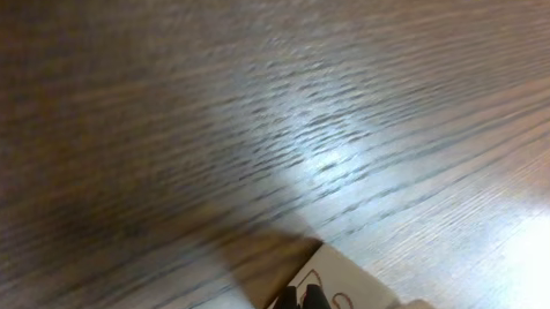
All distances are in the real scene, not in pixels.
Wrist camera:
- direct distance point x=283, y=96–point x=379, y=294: 6.1cm
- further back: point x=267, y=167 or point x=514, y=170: Point x=514, y=170
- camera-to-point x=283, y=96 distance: 9.3cm
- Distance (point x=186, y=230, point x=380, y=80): 6.9cm
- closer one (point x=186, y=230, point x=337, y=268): Point x=186, y=230
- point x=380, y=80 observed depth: 11.1cm
